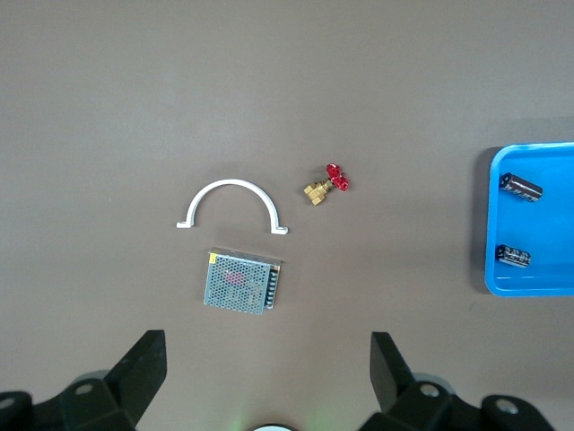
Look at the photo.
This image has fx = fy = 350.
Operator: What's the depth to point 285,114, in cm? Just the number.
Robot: 60.4
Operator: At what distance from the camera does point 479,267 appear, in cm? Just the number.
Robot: 63.1
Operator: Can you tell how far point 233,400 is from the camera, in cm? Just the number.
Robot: 70.3
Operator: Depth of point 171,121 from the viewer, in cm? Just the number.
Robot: 61.7
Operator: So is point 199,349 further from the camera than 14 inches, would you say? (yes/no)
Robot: Yes
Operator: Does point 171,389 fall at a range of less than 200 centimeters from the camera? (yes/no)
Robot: Yes
